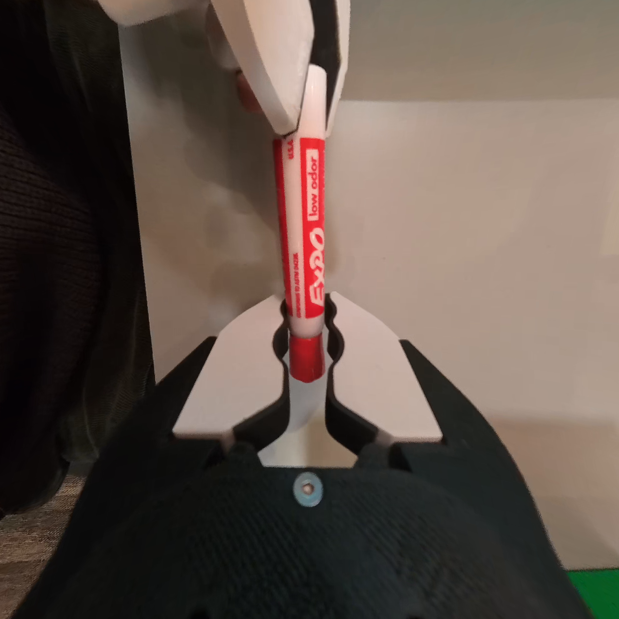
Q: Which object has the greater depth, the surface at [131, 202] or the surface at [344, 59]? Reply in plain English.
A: For the surface at [131, 202] versus the surface at [344, 59], the deeper object is the surface at [131, 202].
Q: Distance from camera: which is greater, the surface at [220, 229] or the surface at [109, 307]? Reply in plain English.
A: For the surface at [220, 229] versus the surface at [109, 307], the deeper object is the surface at [109, 307].
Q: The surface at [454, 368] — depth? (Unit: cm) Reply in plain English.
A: In this image, the depth of the surface at [454, 368] is roughly 19.1 cm.
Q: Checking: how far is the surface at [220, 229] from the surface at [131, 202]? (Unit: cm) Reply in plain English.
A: The distance separating the surface at [220, 229] and the surface at [131, 202] is roughly 9.0 cm.
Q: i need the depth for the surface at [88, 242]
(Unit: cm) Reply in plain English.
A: From where the picture was taken, the surface at [88, 242] is about 17.8 cm away.
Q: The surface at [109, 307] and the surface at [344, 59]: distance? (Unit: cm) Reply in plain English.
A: As the crow flies, the surface at [109, 307] to the surface at [344, 59] is 21.7 cm.
